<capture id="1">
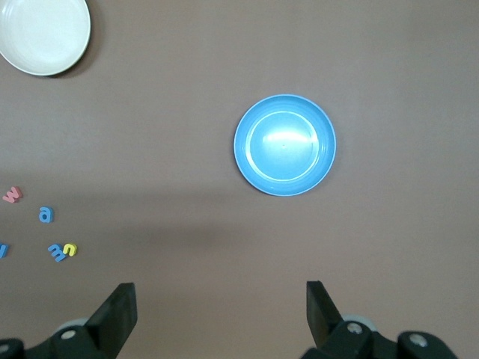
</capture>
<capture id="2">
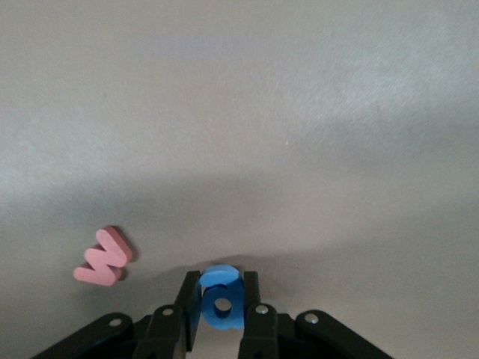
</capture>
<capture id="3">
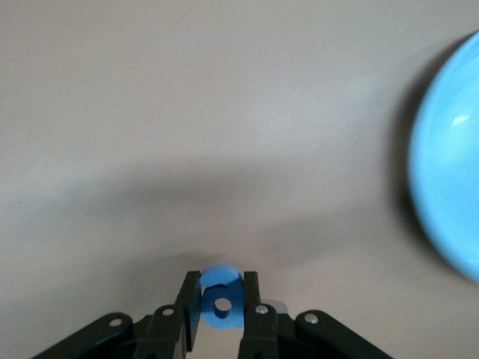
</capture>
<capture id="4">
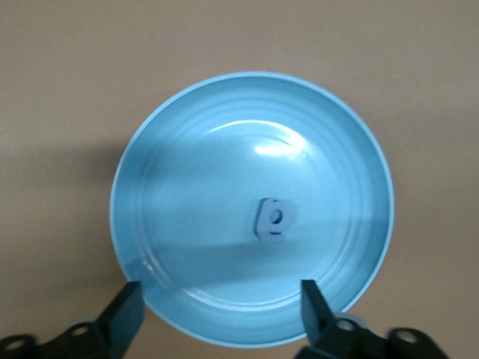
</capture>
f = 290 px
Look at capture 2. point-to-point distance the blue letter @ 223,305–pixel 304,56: 15 cm.
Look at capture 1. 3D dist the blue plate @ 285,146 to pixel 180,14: 33 cm.
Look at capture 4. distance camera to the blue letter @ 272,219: 22 cm.
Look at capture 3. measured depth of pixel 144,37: 21 cm.
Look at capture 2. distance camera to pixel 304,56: 16 cm.
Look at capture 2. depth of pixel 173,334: 10 cm.
